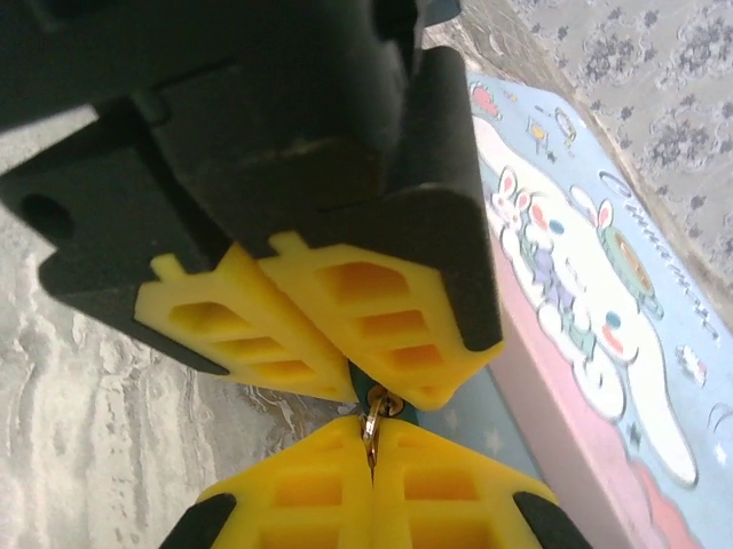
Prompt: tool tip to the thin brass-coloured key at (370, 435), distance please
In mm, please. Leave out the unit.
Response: 12

